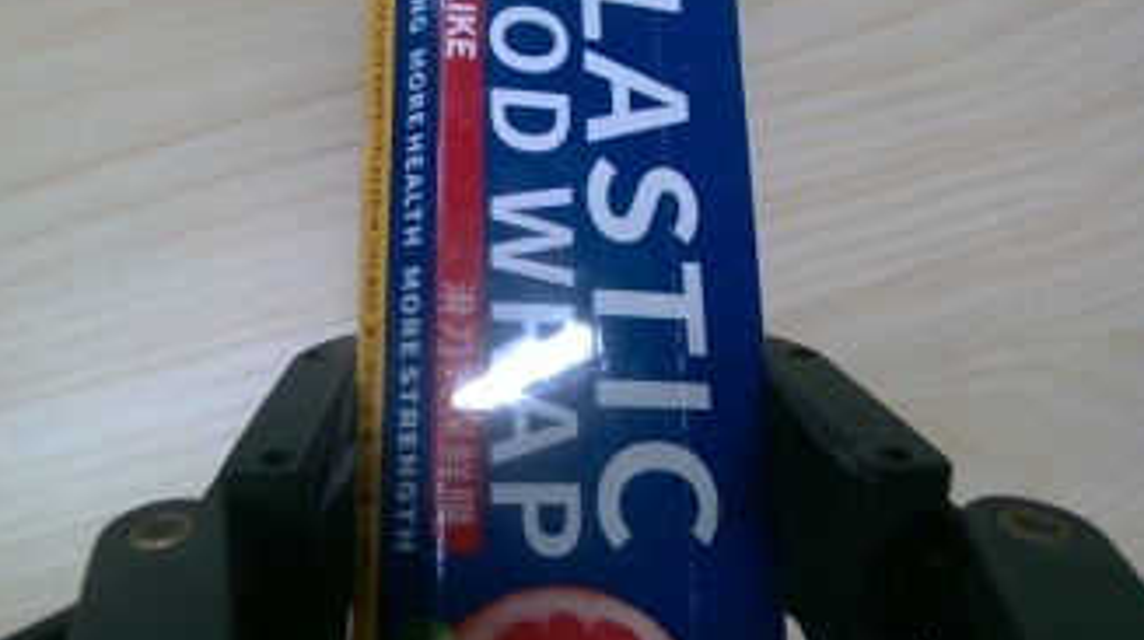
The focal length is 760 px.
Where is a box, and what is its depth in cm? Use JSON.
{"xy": [568, 620], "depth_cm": 7.8}
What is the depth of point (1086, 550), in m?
0.06
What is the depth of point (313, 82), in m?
0.18
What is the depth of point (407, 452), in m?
0.08
